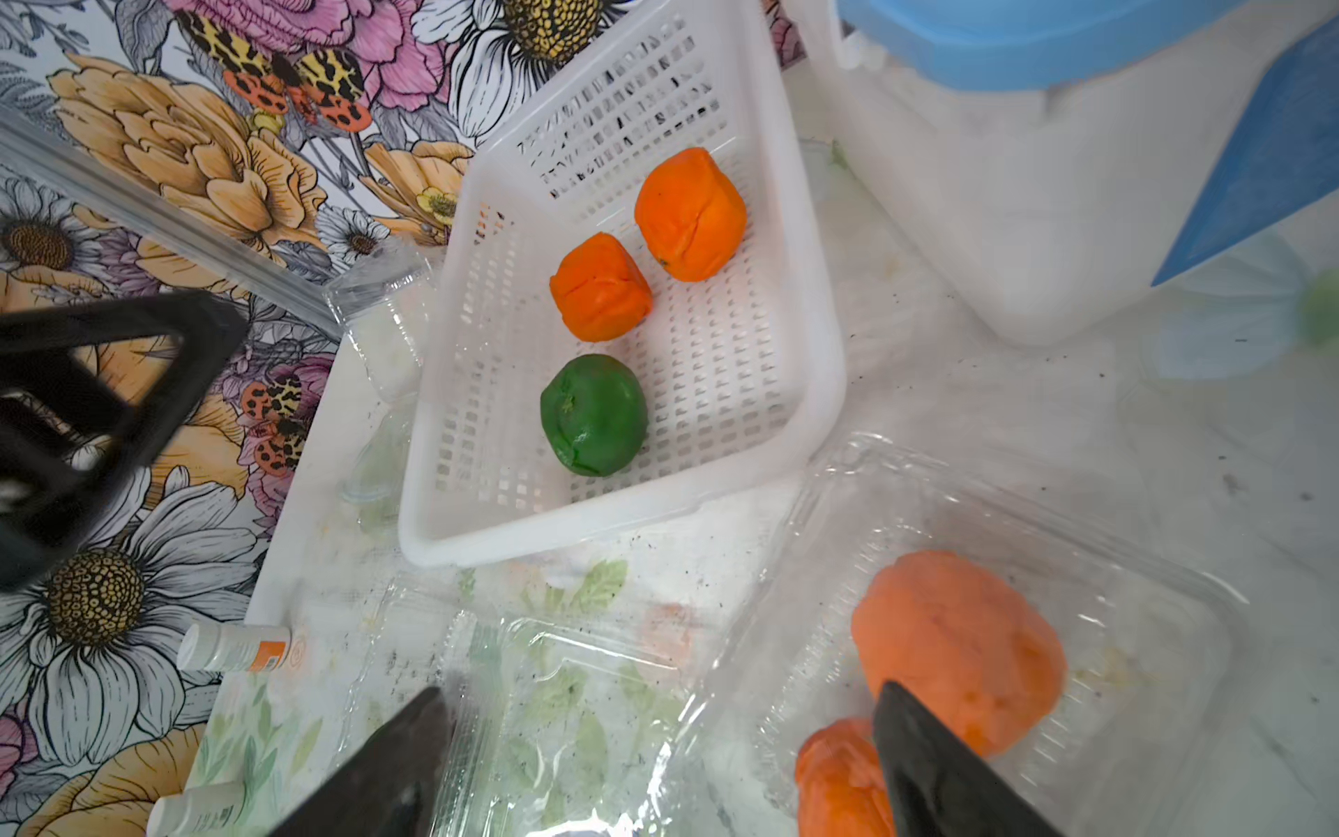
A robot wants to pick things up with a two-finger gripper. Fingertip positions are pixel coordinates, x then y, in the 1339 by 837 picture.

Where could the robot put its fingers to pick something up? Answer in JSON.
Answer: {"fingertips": [[914, 722], [996, 543]]}

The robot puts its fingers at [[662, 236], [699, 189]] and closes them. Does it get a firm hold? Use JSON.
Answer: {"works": false, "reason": "too_narrow"}

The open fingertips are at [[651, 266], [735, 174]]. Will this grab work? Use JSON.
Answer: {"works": true}

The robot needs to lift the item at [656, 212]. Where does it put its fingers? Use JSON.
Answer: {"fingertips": [[643, 266], [745, 173]]}

